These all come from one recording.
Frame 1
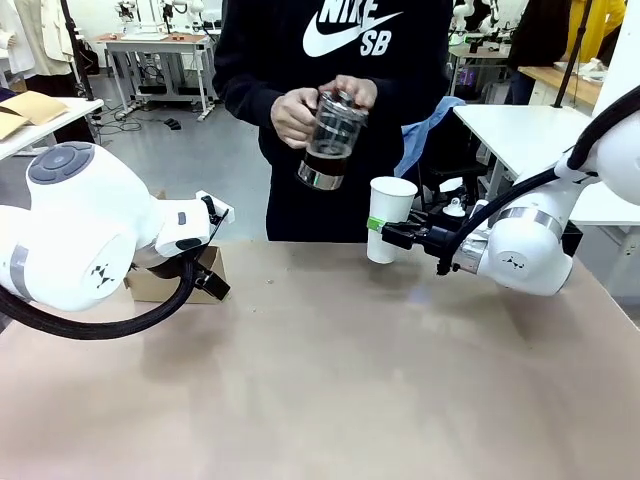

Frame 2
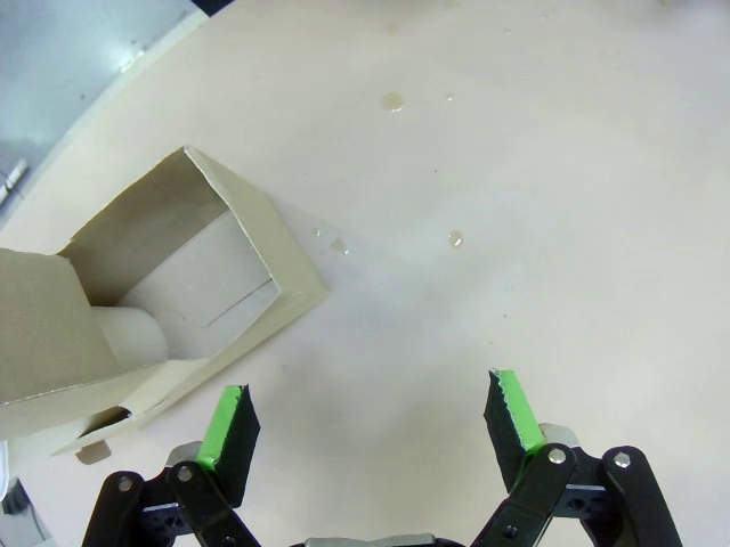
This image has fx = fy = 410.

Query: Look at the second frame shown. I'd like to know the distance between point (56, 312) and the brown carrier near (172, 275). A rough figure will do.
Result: Around 0.12 m
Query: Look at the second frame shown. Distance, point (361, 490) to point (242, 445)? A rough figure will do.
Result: Around 0.14 m
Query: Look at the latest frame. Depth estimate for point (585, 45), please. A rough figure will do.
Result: Around 0.23 m
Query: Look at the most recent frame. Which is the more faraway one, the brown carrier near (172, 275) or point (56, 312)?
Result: The brown carrier near (172, 275)
